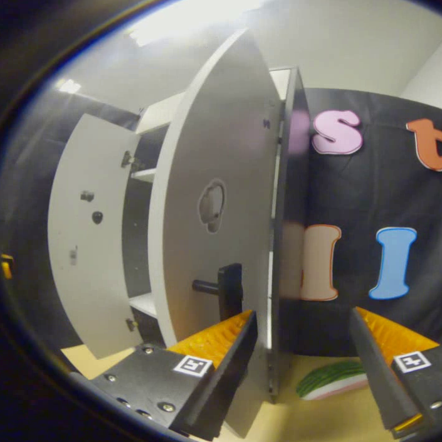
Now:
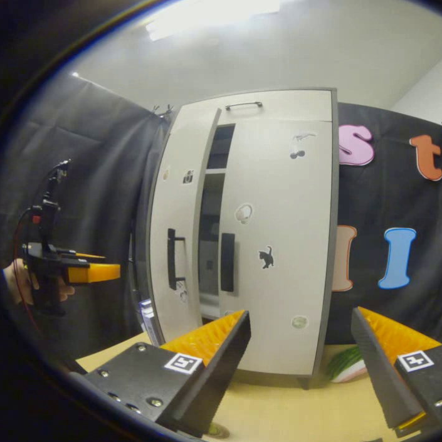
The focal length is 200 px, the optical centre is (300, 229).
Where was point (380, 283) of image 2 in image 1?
[372, 293]
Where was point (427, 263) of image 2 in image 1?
[431, 268]
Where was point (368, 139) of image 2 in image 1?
[355, 125]
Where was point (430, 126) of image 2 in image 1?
[431, 110]
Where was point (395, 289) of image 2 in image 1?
[391, 300]
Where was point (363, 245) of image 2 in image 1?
[350, 248]
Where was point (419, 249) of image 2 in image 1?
[420, 253]
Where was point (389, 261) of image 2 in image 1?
[382, 266]
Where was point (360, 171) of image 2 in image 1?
[346, 161]
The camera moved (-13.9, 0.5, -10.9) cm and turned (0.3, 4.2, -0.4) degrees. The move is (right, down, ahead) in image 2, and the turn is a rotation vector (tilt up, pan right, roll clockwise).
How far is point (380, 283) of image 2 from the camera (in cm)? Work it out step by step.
Match in image 1: (372, 293)
Lens distortion: too large to triangulate
Estimated depth: about 80.9 cm
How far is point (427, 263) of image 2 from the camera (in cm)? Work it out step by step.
Match in image 1: (431, 268)
Lens distortion: too large to triangulate
Estimated depth: about 79.3 cm
